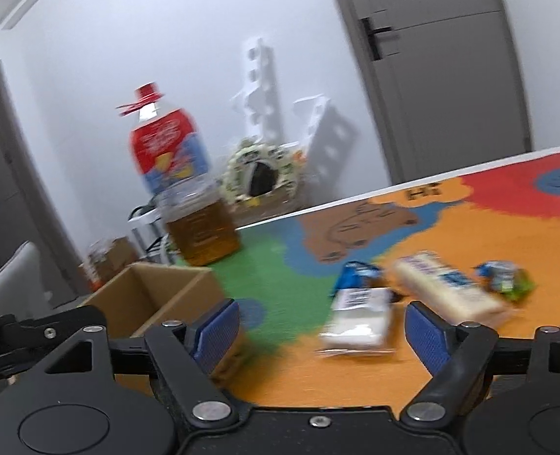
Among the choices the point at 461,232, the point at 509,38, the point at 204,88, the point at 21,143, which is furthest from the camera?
the point at 21,143

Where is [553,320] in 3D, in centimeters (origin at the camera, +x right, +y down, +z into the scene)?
(21.6, 7.7, 22.6)

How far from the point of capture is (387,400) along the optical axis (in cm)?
23.9

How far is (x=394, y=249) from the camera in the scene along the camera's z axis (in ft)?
1.379

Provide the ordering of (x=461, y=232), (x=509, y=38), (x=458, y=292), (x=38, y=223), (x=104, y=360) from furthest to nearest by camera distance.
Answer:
(x=38, y=223)
(x=509, y=38)
(x=461, y=232)
(x=458, y=292)
(x=104, y=360)

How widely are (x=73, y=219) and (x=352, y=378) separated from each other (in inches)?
115.21

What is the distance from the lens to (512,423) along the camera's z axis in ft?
0.151

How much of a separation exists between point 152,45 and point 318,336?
83.24 inches

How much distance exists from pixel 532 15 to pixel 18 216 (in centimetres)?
358.5

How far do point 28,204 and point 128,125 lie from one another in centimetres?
114.0

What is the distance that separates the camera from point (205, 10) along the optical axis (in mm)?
1749

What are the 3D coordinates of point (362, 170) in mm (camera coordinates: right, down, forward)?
(455, -314, 1978)

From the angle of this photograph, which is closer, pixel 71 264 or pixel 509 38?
pixel 509 38

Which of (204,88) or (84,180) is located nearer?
(204,88)

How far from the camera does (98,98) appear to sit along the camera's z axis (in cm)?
212.3

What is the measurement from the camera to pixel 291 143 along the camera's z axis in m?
1.939

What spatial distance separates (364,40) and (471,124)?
2.378ft

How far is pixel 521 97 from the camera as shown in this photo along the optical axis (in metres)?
1.565

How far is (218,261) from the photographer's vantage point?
0.579 metres

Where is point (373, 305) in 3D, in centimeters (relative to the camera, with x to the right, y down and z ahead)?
(7.9, 6.6, 29.9)

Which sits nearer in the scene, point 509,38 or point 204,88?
point 509,38

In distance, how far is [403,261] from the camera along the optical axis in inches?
13.31

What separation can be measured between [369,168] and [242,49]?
0.963m
